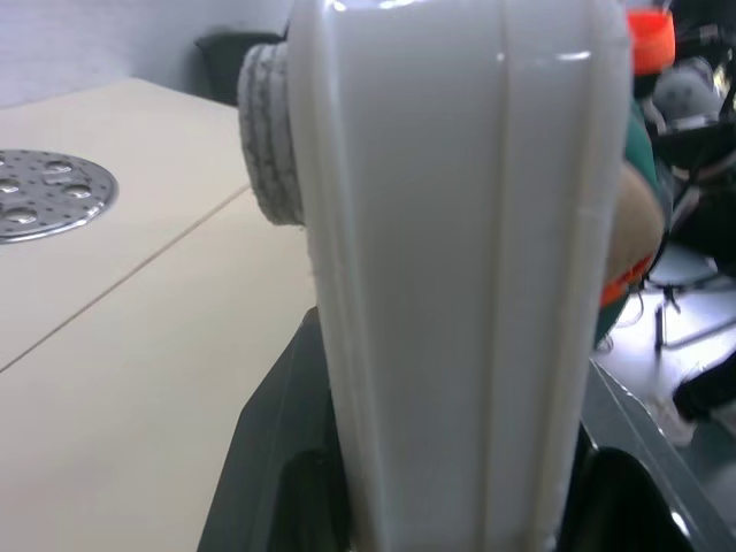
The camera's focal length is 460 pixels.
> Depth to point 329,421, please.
61 millimetres, roughly.
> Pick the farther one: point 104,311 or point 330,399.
Farther: point 104,311
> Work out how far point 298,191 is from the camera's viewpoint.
Around 59 millimetres.
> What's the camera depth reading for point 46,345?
It's about 322 millimetres away.
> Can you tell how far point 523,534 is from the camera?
Its depth is about 62 millimetres.
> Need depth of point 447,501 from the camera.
The depth is 60 millimetres.
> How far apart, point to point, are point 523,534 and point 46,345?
Straight line: 362 millimetres.
